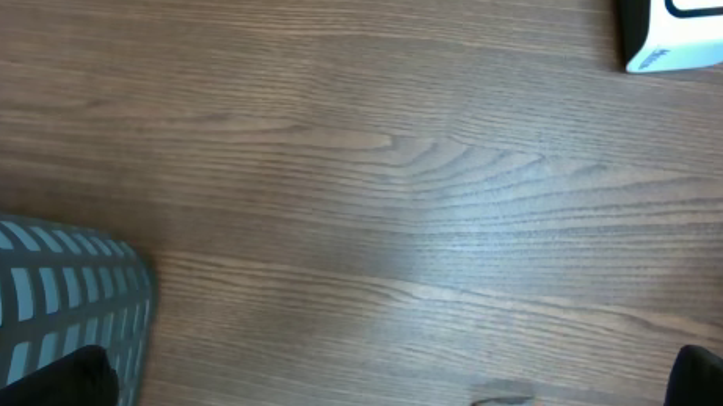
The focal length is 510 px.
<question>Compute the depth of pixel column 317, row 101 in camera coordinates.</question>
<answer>0.449 meters</answer>
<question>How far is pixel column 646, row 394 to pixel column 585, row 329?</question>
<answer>0.073 meters</answer>
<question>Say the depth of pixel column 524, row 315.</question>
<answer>0.432 meters</answer>
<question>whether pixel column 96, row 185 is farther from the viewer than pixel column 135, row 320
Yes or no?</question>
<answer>Yes</answer>
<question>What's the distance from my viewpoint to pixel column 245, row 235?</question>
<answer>0.443 meters</answer>
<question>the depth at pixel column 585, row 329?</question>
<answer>0.430 meters</answer>
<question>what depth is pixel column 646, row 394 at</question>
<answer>0.425 meters</answer>
